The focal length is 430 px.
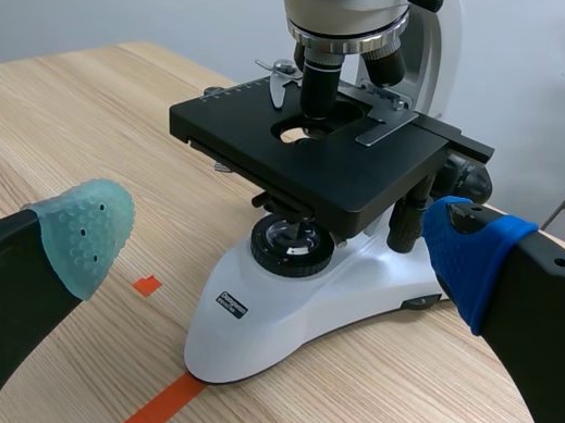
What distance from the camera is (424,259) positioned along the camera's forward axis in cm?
37.4

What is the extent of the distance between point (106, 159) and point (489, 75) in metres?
1.150

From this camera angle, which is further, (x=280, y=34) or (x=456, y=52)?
(x=280, y=34)

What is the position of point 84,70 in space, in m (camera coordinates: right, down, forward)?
(-0.340, -0.244, 0.745)

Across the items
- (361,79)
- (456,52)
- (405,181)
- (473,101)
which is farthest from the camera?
(473,101)

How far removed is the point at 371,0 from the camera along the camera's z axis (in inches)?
7.69

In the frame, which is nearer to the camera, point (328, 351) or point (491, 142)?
point (328, 351)

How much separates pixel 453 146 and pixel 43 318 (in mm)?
248

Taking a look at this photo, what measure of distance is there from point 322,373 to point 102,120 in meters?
0.477

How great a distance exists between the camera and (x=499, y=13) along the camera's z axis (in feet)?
3.733

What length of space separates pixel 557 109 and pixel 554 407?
1.416 m

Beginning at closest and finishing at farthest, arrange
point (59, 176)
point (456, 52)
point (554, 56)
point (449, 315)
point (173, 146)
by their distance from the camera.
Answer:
point (456, 52), point (449, 315), point (59, 176), point (173, 146), point (554, 56)

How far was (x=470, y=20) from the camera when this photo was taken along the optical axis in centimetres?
117.6

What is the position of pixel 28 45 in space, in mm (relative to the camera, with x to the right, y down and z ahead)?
(-796, -525, 1365)

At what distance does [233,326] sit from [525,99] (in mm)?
1280

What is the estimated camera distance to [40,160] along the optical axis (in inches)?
20.61

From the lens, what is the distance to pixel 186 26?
4.065ft

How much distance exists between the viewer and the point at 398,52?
239mm

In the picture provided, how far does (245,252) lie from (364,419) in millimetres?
153

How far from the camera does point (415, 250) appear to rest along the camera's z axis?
374 mm

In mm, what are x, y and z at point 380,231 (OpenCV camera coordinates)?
(85, 17, 367)

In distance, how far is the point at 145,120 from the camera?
63.3 centimetres

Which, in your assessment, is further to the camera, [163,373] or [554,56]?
[554,56]
